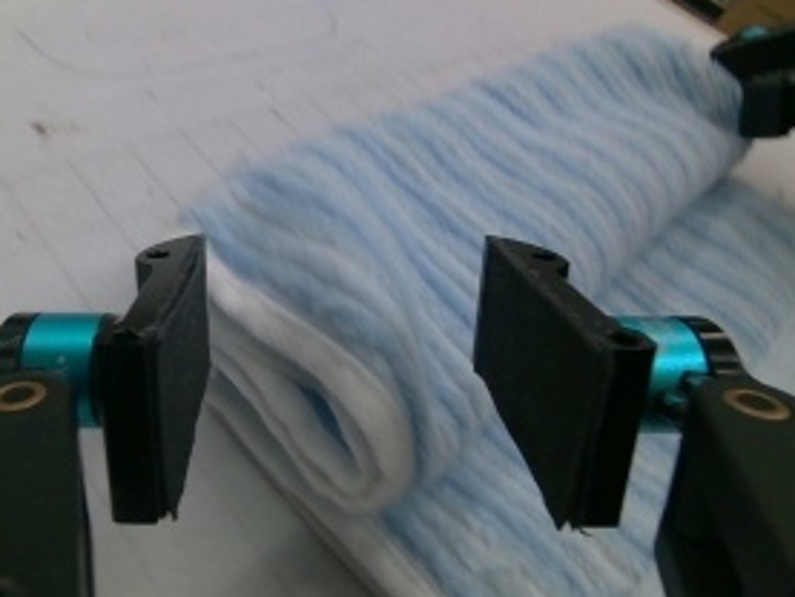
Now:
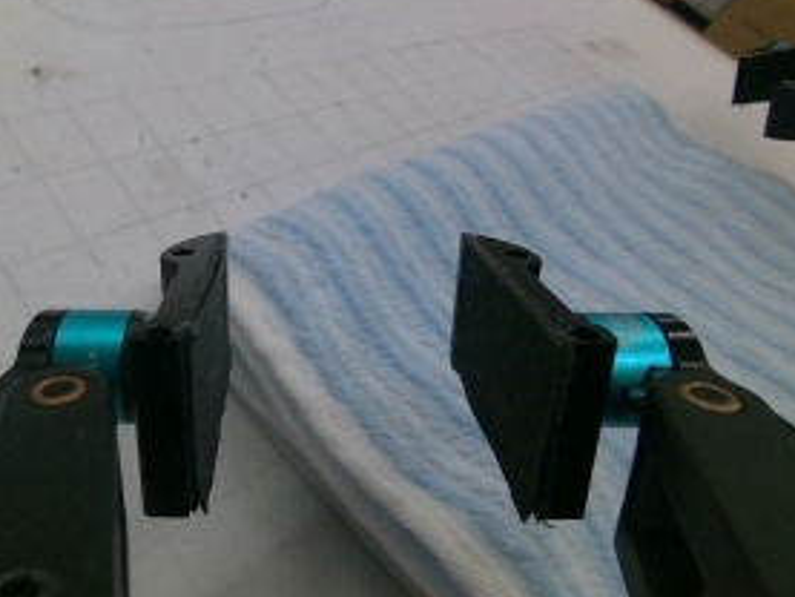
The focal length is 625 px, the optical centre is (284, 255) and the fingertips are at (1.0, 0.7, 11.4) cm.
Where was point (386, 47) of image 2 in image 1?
[399, 71]
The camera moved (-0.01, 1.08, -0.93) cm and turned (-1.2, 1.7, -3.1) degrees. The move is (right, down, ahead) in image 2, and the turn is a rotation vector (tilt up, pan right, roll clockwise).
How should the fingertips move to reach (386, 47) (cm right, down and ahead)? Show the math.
In image 1: (399, 71)
Lens distortion: small
Without the rotation = (399, 71) rotated by (1.2, -1.7, 3.1) degrees = (391, 64)
Shift in y = 64 − 47 = 17 px
Pixels from centre = 64 − 255 = -191 px
Depth = (focal length × move down − pixels from centre × move ahead) ÷ shift = (625 × 1.08 − (-191) × (-0.93)) ÷ 17 = (675 − 177.63) ÷ 17 = 497.37 ÷ 17 = 29.3 cm
Right of the camera = (x − centre x) × depth ÷ focal length = (386 − 284) × 29.3 ÷ 625 = 4.8 cm
Down from the camera = (y − centre y) × depth ÷ focal length = (47 − 255) × 29.3 ÷ 625 = -9.8 cm
From the fingertips = (right, down, depth) − fingertips = (4.8, -9.8, 29.3) − (1.0, 0.7, 11.4) = (3.8, -10.5, 17.9) cm
Would the fingertips close on that exact spot? no
